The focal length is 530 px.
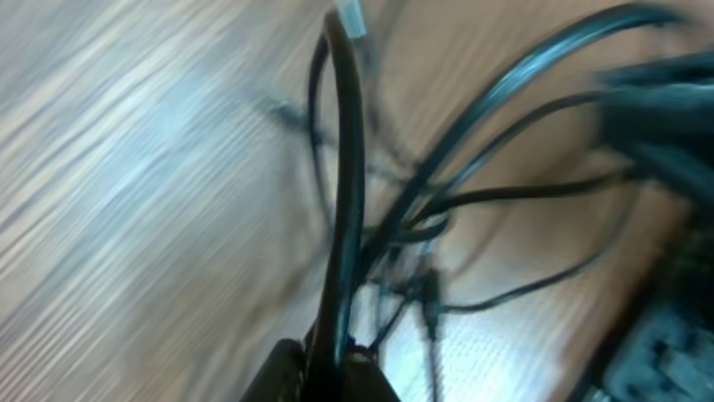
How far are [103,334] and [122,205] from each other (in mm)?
71

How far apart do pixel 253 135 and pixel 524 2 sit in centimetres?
20.4

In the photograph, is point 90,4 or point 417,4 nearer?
point 90,4

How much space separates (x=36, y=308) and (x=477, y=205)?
262 mm

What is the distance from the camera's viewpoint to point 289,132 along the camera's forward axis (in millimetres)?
309

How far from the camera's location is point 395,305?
325 millimetres

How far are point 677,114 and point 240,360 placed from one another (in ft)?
0.814

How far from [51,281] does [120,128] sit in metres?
0.089

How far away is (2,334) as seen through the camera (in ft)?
0.871

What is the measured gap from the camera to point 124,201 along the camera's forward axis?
0.283m

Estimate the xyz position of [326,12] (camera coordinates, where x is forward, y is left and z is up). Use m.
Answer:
(0.316, 0.018, 0.115)

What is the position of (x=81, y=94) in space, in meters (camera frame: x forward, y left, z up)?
(0.278, 0.150, 0.058)

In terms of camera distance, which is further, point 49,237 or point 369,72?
point 369,72

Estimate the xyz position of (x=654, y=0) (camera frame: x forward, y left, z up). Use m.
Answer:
(0.384, -0.215, 0.145)

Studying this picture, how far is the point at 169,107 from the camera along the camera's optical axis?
29.0 cm

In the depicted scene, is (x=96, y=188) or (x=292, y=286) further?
(x=292, y=286)

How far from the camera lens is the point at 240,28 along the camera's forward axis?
30.2cm

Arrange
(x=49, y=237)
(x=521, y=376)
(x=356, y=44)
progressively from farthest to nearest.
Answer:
(x=521, y=376) → (x=356, y=44) → (x=49, y=237)

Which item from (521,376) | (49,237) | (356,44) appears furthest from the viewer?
(521,376)

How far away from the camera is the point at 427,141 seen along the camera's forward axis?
1.094 feet

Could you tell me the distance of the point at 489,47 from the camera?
1.137ft

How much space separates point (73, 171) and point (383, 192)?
0.579 feet

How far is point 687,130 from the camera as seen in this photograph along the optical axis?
133mm
